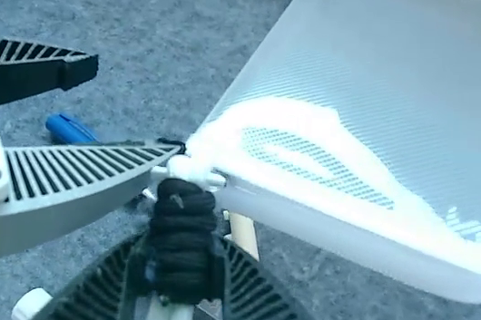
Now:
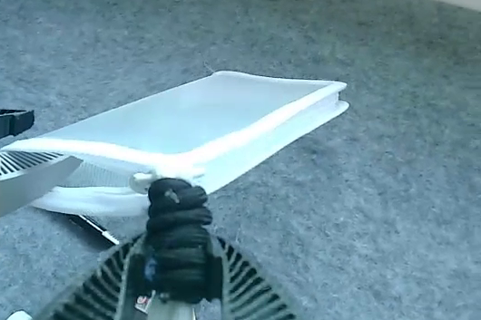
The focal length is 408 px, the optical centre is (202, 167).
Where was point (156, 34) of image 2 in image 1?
out of view
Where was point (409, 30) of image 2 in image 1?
out of view
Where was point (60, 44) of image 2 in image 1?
out of view
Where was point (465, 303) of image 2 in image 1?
out of view
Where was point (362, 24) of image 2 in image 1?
out of view
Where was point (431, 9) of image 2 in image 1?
out of view
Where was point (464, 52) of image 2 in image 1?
out of view
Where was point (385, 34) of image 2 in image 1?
out of view
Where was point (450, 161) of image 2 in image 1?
out of view
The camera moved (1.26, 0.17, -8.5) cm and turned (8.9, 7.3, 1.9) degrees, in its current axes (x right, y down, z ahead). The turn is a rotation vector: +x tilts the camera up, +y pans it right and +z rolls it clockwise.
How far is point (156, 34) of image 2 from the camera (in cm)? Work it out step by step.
Match in image 1: out of view, so can't triangulate
Depth by eye: about 44.4 cm
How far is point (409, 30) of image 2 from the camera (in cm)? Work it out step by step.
Match in image 1: out of view, so can't triangulate
Depth by eye: about 41.9 cm
